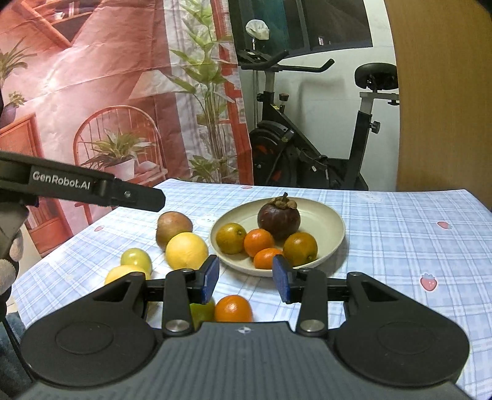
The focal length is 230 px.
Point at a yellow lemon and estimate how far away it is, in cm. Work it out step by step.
Position in the image: (187, 250)
Edge pixels: (165, 250), (208, 251)
Span in the image = √((208 - 165)² + (251 - 250)²) = 43 px
Actual span ≈ 5.4 cm
Distance = focal length · actual span / span in the image = 230 · 5.4 / 43 = 28.9 cm
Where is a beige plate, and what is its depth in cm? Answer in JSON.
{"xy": [320, 220], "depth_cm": 34.9}
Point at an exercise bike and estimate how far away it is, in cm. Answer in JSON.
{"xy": [286, 158], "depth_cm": 122.4}
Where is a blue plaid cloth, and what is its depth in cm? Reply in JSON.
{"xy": [426, 245], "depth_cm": 25.1}
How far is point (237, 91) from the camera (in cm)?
113.2
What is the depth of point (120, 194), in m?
0.133
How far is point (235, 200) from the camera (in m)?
0.492
